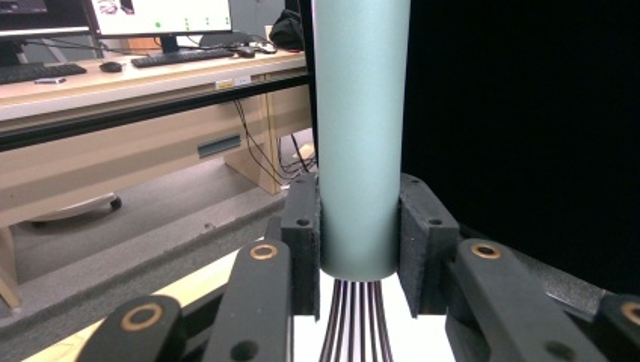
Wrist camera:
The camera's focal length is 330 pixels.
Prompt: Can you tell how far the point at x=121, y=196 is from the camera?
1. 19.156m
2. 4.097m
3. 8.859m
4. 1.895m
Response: 4.

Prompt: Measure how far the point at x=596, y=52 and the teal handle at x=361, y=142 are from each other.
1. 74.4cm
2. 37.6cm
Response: 1.

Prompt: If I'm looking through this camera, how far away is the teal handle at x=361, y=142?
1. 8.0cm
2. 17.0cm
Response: 1.

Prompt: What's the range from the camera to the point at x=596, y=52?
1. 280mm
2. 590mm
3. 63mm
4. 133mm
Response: 2.

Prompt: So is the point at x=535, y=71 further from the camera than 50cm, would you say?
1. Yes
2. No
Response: 1.

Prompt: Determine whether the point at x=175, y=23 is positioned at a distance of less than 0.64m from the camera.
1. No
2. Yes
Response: 1.

